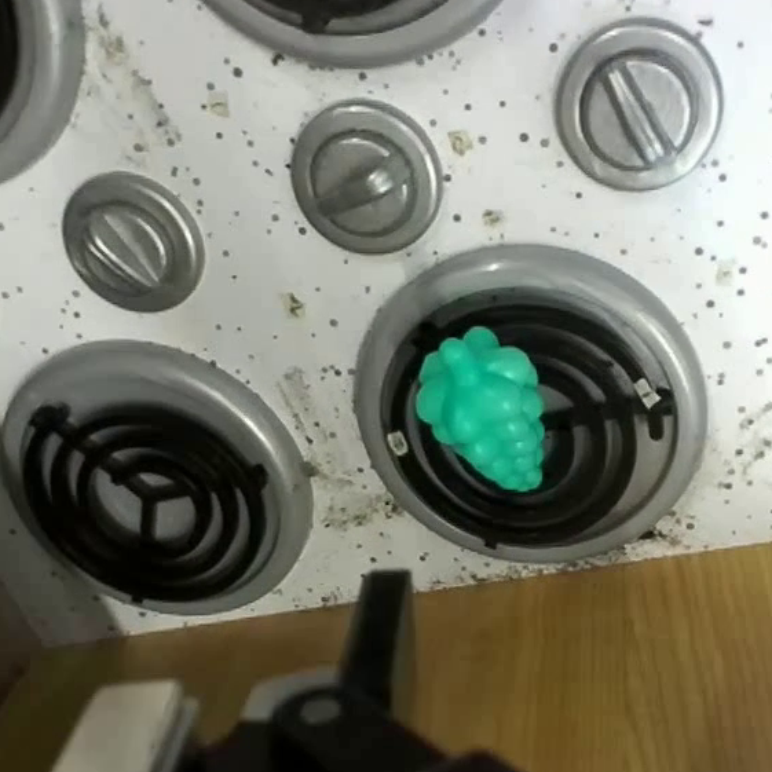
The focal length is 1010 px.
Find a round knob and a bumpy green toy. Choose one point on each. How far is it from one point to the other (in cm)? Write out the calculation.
Round knob: at (640, 90), depth: about 31.9 cm
Bumpy green toy: at (480, 402), depth: about 32.1 cm
Difference in the image plane: about 11.1 cm
Depth difference = 32.1 - 31.9 = 0.2 cm
Straight-line distance = sqrt(difference in the image plane^2 + depth difference^2) = sqrt(11.1^2 + 0.2^2) = 11.1 cm
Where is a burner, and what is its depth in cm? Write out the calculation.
Location: (560, 306)
Edge pixels: (357, 403), (703, 403)
Size in pixels = 703 - 357 = 346 px
Real size: about 13.0 cm
Distance from the camera = focal length * real size / size in pixels = 1010 * 13.0 / 346 = 37.9 cm
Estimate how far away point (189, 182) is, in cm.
36.0
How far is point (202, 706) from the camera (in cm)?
40.9
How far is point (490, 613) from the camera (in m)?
0.407
